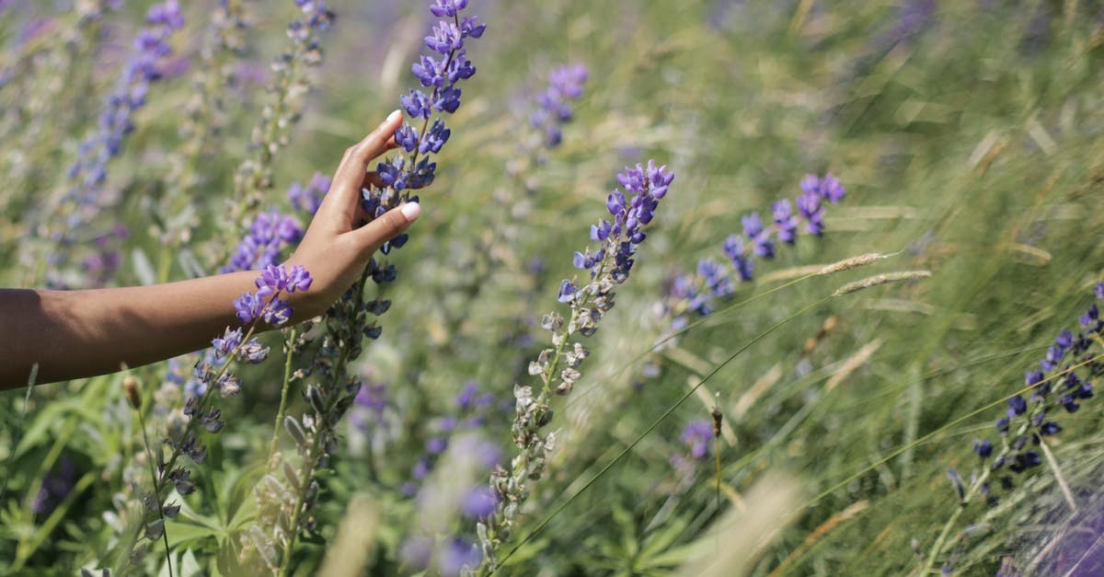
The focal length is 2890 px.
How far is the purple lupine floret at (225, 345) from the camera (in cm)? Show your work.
Endpoints: (213, 354), (242, 331)
True size ≈ 2.7 cm
Apparent size = √((242 - 213)² + (354 - 331)²) = 37 px
Depth = focal length × true size / apparent size = 2890 × 2.7 / 37 = 210.9 cm
